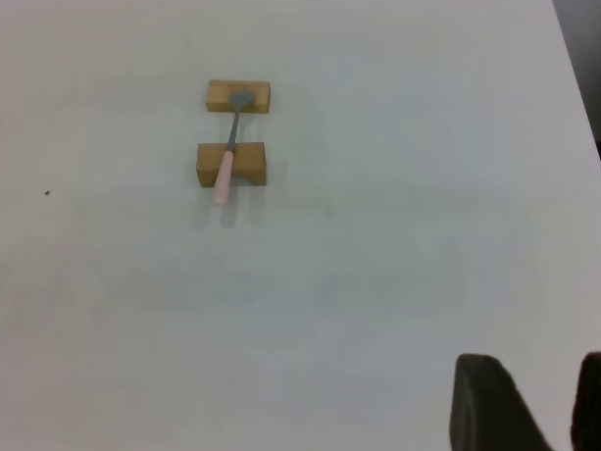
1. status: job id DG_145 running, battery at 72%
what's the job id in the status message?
DG_145
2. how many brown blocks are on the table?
two blocks
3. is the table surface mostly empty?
yes, most of the table is bare.
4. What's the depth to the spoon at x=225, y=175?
about 517 millimetres
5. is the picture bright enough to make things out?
yes, the light is soft and even, though the image looks a bit grainy.
